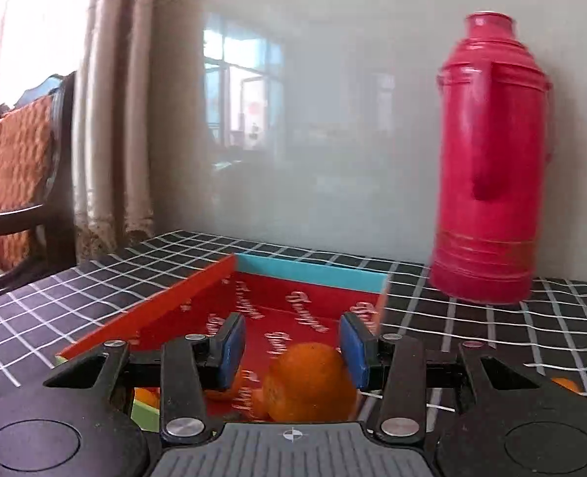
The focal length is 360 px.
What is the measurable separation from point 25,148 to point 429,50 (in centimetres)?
96.6

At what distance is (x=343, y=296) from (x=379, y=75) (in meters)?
0.369

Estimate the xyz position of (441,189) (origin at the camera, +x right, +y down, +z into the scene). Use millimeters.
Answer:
(187, -61, 434)

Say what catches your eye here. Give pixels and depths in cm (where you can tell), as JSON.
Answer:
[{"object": "colourful cardboard box", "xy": [175, 302], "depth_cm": 29.5}, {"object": "larger orange", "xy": [313, 379]}, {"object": "tall red thermos", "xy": [492, 160], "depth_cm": 34.2}]

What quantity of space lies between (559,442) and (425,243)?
20.80 inches

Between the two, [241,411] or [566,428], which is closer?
[566,428]

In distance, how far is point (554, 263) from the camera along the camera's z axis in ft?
1.509

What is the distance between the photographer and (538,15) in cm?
39.0

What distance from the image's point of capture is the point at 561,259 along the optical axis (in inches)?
17.83

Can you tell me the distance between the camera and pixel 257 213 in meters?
0.667

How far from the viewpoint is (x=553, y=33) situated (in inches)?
15.20

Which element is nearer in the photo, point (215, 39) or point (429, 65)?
point (429, 65)

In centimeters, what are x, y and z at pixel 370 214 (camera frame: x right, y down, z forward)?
(12.2, -3.7, 57.8)

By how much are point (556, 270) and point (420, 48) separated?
404mm

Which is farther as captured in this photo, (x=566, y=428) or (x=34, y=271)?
(x=34, y=271)

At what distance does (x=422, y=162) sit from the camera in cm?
52.5

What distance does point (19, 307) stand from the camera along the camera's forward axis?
340 mm

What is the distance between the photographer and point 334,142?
580 mm
